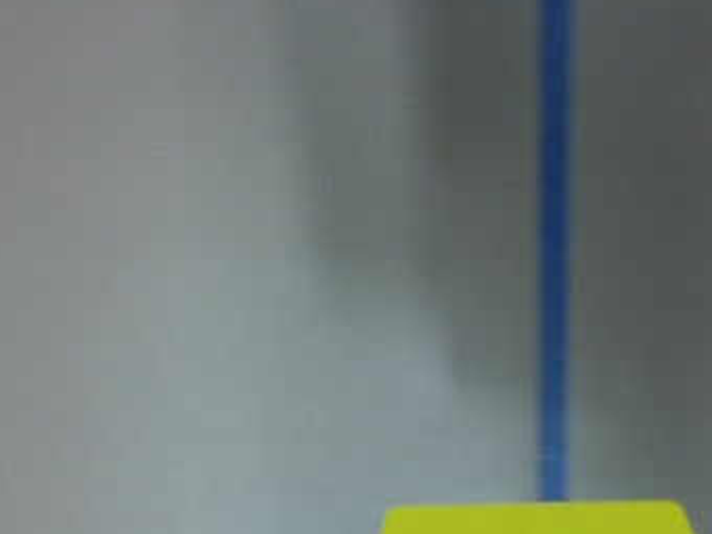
How far from the camera would you say the spot at pixel 451,166 is?
A: 12.3 inches B: 23.4 inches
A: 12.3 inches
What distance is there between the spot at pixel 579,126 and the spot at pixel 325,367?
A: 4.5 inches B: 7.2 inches
A: 4.5 inches
Straight-line distance, the spot at pixel 591,235 to the spot at pixel 451,484?
A: 3.8 inches B: 5.8 inches
A: 3.8 inches
The spot at pixel 390,317 is how far from the camera?
A: 70.2 inches B: 22.5 inches C: 39.7 inches D: 12.7 inches
D: 12.7 inches
what depth is the spot at pixel 143,428 at
A: 5.4 inches B: 13.4 inches C: 8.5 inches D: 21.1 inches
B: 13.4 inches
